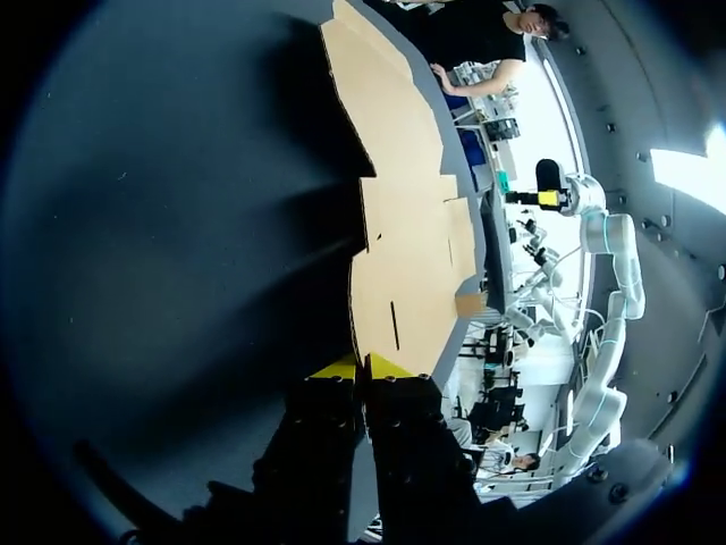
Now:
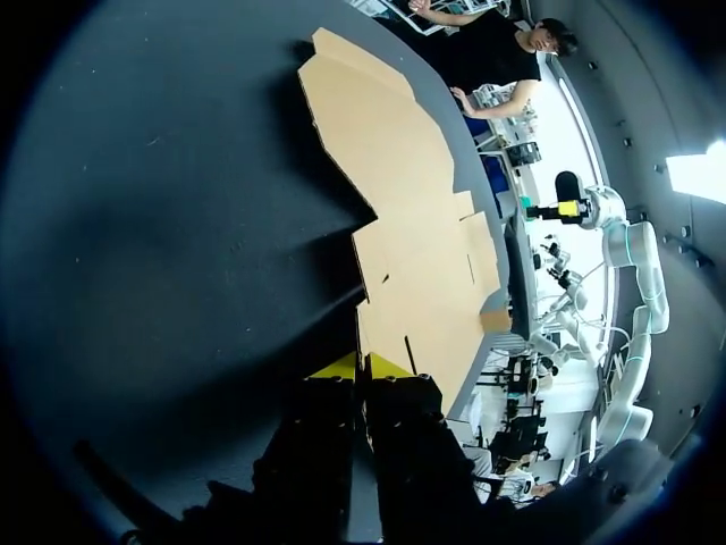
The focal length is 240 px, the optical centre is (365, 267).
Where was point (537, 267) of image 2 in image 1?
[512, 240]
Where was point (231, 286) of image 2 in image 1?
[226, 315]
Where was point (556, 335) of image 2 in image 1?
[531, 309]
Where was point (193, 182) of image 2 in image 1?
[172, 210]
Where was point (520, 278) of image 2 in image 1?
[495, 252]
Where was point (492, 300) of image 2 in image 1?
[468, 284]
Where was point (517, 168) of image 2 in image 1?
[495, 143]
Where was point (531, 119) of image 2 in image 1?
[511, 96]
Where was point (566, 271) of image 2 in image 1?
[542, 249]
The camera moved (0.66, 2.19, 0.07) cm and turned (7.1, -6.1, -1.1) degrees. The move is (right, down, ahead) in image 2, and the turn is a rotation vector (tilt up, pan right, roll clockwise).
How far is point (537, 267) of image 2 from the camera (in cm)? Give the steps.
In image 1: (512, 240)
Lens distortion: too large to triangulate
Depth by eye ≈ 331.7 cm
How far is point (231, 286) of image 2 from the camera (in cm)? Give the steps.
In image 1: (226, 315)
Lens distortion: too large to triangulate
Depth by eye ≈ 8.9 cm
